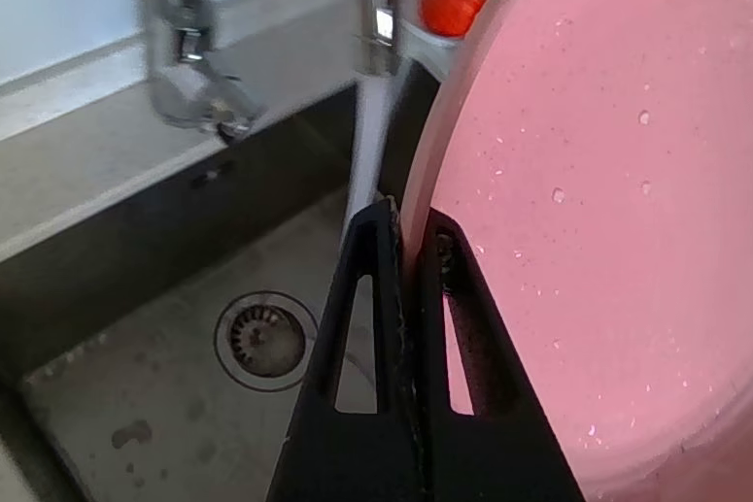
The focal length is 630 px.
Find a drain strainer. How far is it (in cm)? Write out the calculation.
Location: (266, 324)
Opposite edges: (247, 386), (279, 292)
Apparent size = sqrt((279 - 247)^2 + (386 - 292)^2) = 99 px
Actual size: about 11.4 cm
Distance from the camera = focal length * actual size / apparent size = 630 * 11.4 / 99 = 72.5 cm
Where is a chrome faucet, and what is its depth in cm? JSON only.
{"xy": [201, 96], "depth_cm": 48.5}
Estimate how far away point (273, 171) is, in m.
0.663
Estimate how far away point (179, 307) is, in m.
0.709
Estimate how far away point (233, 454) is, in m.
0.648
